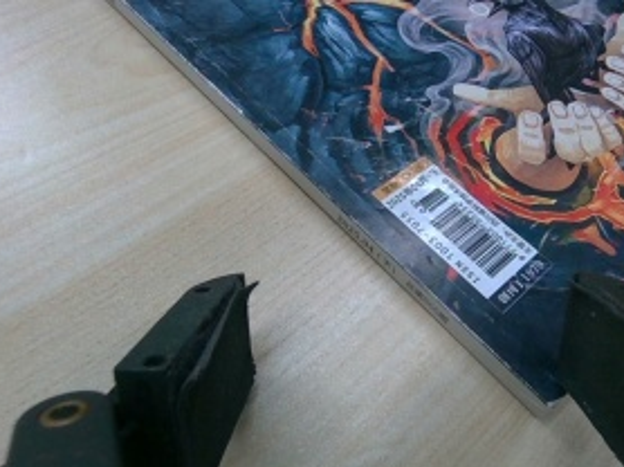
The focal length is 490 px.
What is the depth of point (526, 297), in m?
0.112
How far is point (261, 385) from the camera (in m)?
0.106
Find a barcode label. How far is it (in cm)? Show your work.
Location: (465, 230)
Opposite edges: (396, 175), (512, 274)
Size in pixels = √((512 − 396)² + (274 − 175)²) = 153 px
Physical size ≈ 3.9 cm
Depth = focal length × physical size / size in pixels = 490 × 3.9 / 153 = 12.5 cm
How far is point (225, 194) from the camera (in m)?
0.130
